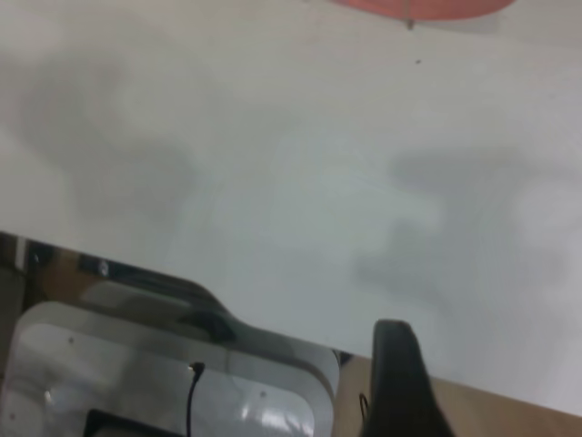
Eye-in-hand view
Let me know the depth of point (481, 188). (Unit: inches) About 17.3 inches.
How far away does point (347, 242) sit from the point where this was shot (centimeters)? About 45.7 centimeters.
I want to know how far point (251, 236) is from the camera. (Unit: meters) About 0.468 meters.
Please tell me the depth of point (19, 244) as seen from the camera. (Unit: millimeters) About 1310 millimeters.
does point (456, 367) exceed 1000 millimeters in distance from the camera No.
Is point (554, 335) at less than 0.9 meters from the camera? Yes.
